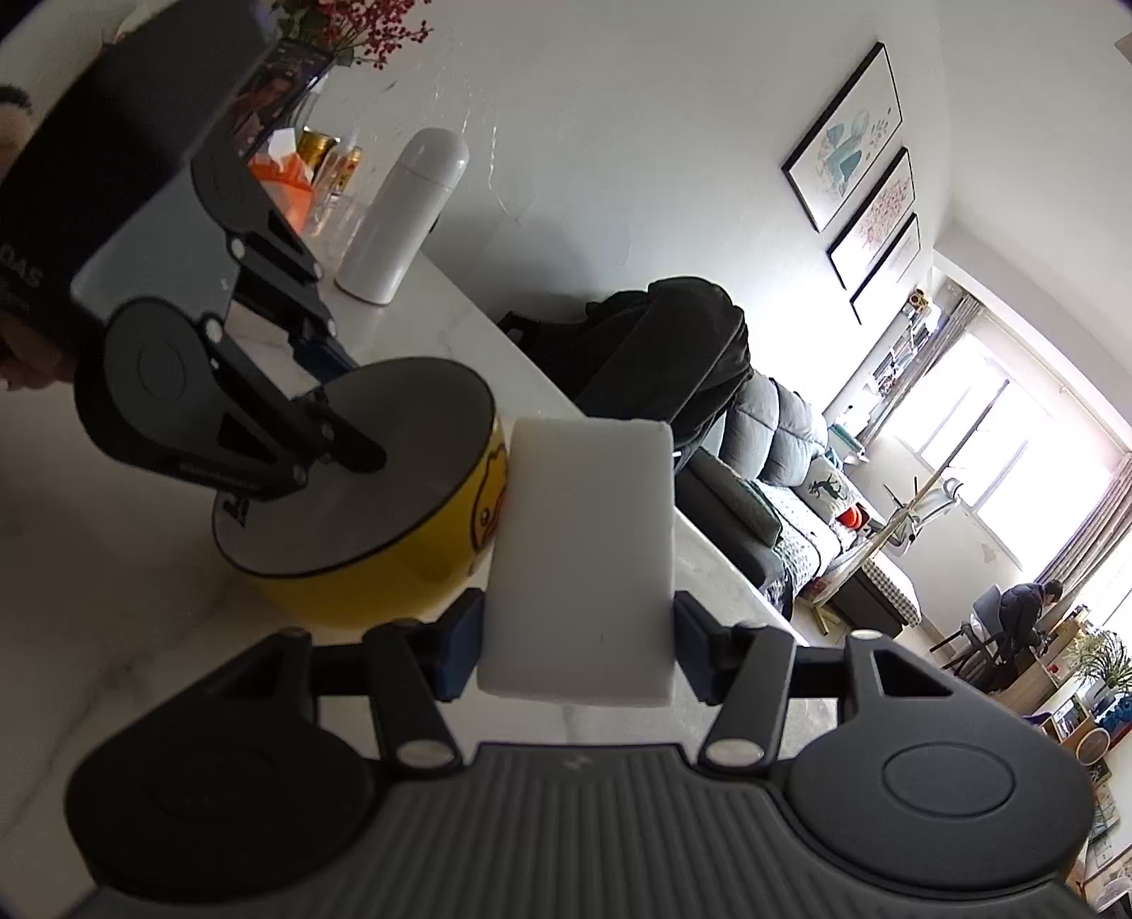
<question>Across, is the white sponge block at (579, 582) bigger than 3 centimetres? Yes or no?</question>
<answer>Yes.</answer>
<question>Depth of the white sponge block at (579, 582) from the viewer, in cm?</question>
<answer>About 13.8 centimetres.</answer>
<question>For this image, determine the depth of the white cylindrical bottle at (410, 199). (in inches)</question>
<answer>About 16.6 inches.</answer>
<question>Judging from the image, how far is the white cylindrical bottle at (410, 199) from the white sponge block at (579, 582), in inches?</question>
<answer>About 16.9 inches.</answer>
